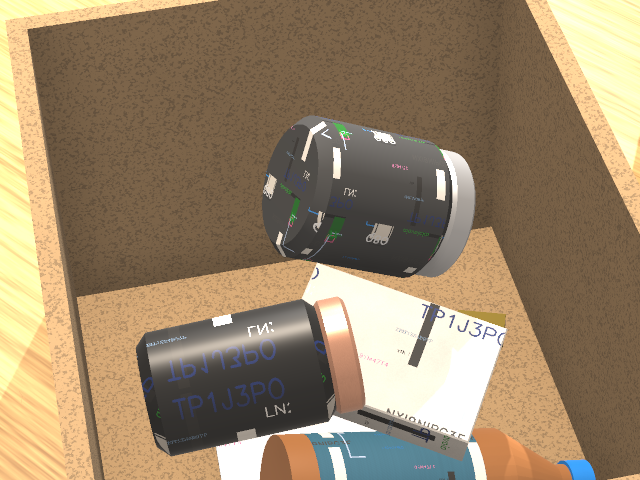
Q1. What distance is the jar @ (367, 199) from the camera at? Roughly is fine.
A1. 0.95 meters

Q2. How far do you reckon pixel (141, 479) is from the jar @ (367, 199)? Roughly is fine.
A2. 0.23 meters

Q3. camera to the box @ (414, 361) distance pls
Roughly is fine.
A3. 0.95 meters

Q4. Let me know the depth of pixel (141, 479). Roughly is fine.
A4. 1.04 meters

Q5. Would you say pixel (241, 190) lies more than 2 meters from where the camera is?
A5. no

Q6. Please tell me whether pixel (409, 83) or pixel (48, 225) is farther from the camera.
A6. pixel (409, 83)

